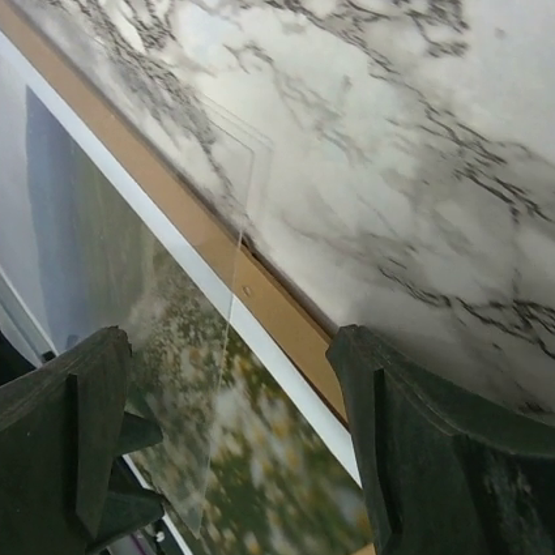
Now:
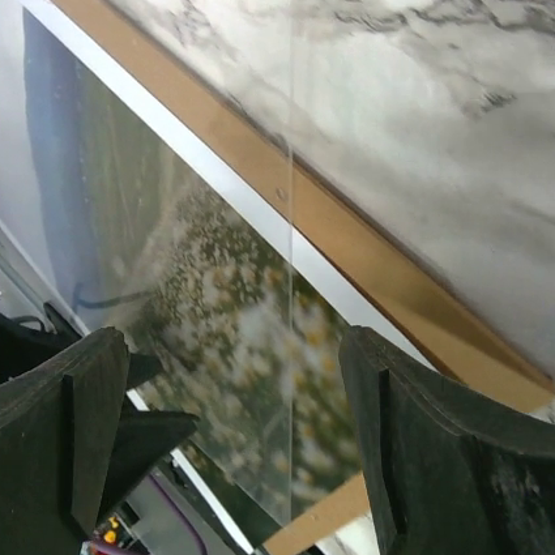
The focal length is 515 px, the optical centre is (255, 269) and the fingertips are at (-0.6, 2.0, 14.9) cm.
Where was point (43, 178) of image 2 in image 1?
[41, 235]
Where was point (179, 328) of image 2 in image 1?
[161, 396]
